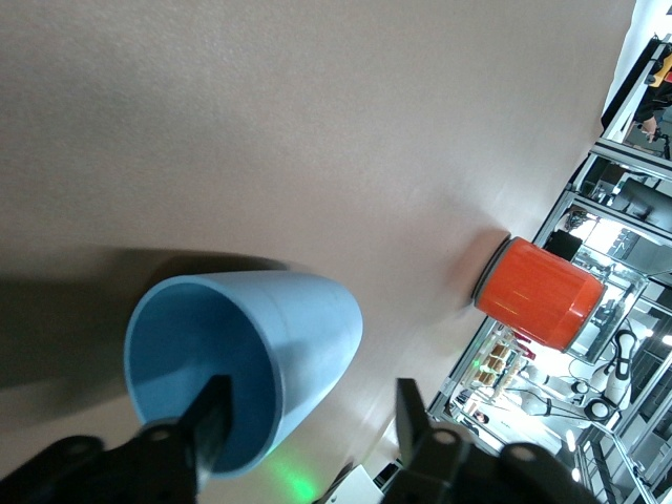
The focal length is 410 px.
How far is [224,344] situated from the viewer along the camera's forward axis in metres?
0.197

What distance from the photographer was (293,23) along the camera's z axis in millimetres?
153

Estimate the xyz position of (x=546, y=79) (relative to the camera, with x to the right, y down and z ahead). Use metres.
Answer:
(0.246, -0.210, 0.478)

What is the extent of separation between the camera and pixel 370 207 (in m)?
0.278

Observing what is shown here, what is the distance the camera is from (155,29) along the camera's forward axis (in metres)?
0.116

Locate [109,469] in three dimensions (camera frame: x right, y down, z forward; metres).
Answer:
(-0.060, 0.056, 0.106)

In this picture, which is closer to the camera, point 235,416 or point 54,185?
point 54,185

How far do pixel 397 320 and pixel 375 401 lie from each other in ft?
0.649

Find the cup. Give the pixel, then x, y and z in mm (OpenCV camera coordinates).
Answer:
(295, 327), at (-17, 27, 157)

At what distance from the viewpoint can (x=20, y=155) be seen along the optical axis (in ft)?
0.344

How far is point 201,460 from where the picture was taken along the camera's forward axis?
0.404 ft

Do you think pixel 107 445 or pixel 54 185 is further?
pixel 107 445

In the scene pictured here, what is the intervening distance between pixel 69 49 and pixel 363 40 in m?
0.127

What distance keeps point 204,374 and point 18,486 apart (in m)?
0.095

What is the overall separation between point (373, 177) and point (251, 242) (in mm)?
100

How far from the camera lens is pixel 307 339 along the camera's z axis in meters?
0.160

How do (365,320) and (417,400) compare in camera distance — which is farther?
(365,320)

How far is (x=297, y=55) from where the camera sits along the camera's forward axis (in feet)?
0.531
